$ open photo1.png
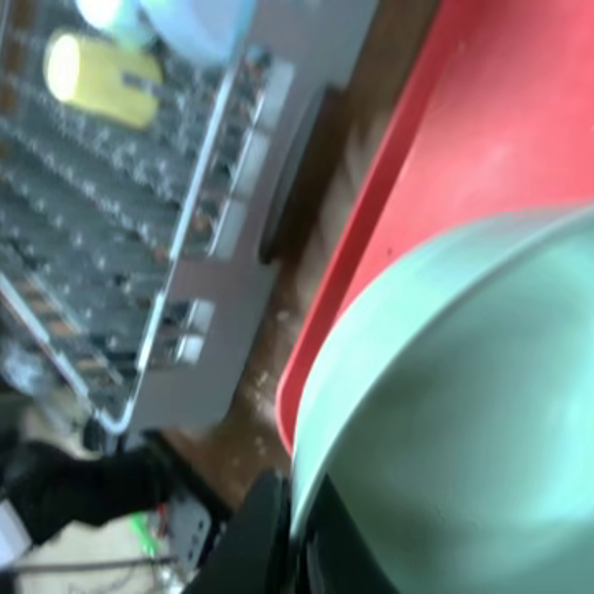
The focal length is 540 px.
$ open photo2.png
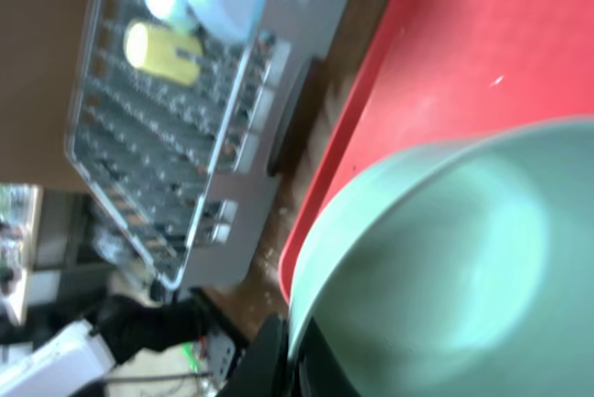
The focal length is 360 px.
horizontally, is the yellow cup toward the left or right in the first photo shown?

Left

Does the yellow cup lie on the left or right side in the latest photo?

Left

